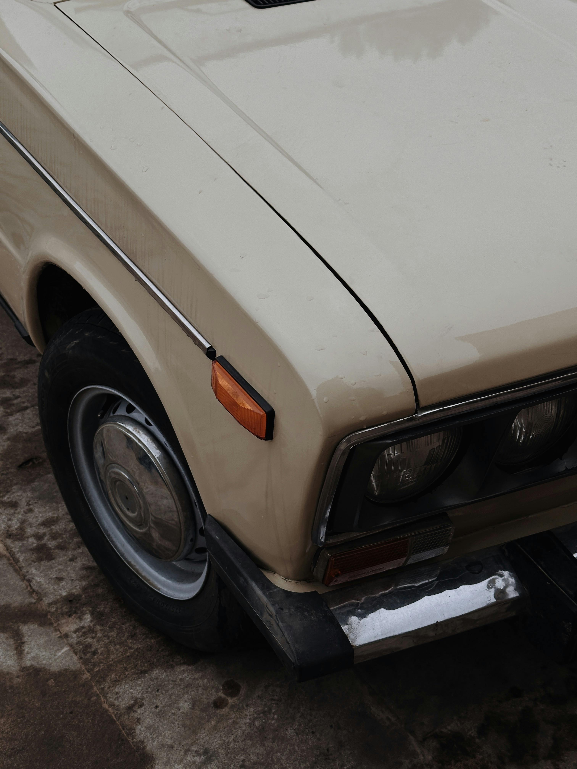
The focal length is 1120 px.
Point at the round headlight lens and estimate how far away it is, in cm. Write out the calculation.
Location: (412, 465)
Edge pixels: (367, 494), (462, 434)
Apparent size = sqrt((462 - 367)^2 + (494 - 434)^2) = 112 px
Actual size ≈ 13.9 cm
Depth = focal length * actual size / apparent size = 1120 * 13.9 / 112 = 139.0 cm
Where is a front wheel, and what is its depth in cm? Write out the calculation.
Location: (131, 484)
Edge pixels: (64, 325), (202, 648)
Apparent size = sqrt((202 - 64)^2 + (648 - 325)^2) = 351 px
Actual size ≈ 54.4 cm
Depth = focal length * actual size / apparent size = 1120 * 54.4 / 351 = 173.6 cm
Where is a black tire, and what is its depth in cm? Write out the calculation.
Location: (126, 375)
Edge pixels: (61, 327), (193, 647)
Apparent size = sqrt((193 - 61)^2 + (647 - 327)^2) = 346 px
Actual size ≈ 53.7 cm
Depth = focal length * actual size / apparent size = 1120 * 53.7 / 346 = 173.8 cm
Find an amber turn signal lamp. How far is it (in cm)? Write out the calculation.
Location: (242, 400)
Edge pixels: (212, 361), (271, 439)
Apparent size = sqrt((271 - 212)^2 + (439 - 361)^2) = 98 px
Actual size ≈ 11.9 cm
Depth = focal length * actual size / apparent size = 1120 * 11.9 / 98 = 136.0 cm
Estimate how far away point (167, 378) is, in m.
1.485
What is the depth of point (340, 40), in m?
1.664
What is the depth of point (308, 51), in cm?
163.4
